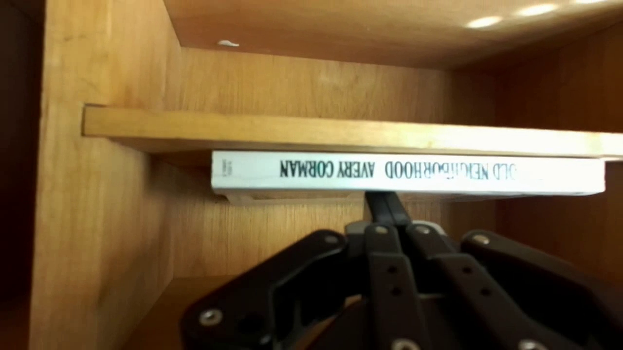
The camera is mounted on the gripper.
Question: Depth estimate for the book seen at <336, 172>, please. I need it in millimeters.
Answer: It's about 138 mm away.

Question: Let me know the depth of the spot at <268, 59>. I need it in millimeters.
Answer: Looks like 263 mm.

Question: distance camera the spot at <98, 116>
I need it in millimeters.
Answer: The camera is 109 mm from the spot at <98, 116>.

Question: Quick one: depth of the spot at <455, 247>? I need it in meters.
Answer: 0.121 m from the camera.

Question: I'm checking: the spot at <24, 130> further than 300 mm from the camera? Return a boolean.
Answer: false

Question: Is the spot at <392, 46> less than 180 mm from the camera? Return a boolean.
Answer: false

